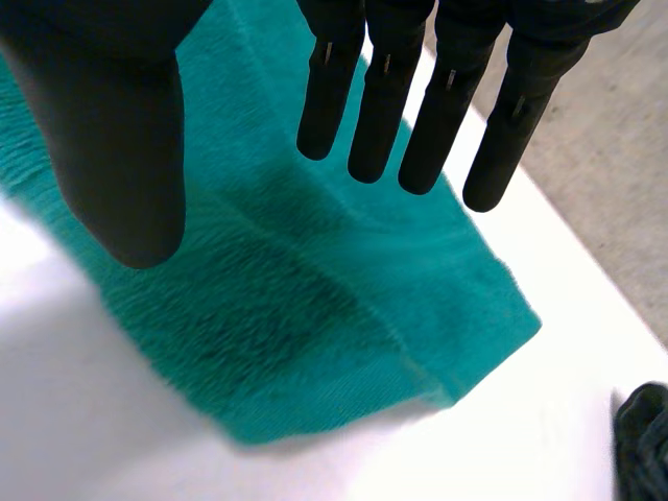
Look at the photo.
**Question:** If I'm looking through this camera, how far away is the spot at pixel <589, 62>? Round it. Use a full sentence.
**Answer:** Along the camera's viewing axis, the spot at pixel <589, 62> is 43 cm out.

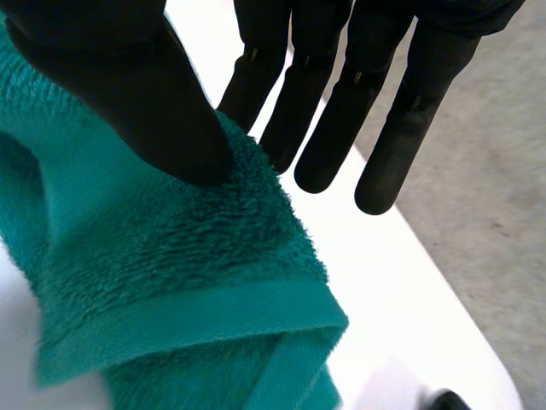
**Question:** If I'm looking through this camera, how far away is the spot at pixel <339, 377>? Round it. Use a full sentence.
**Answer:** Along the camera's viewing axis, the spot at pixel <339, 377> is 26 cm out.

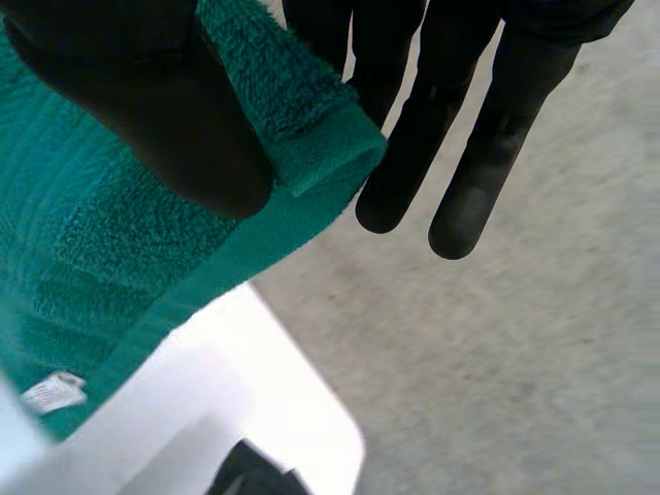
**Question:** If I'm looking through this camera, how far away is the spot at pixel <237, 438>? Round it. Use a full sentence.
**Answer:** Along the camera's viewing axis, the spot at pixel <237, 438> is 41 cm out.

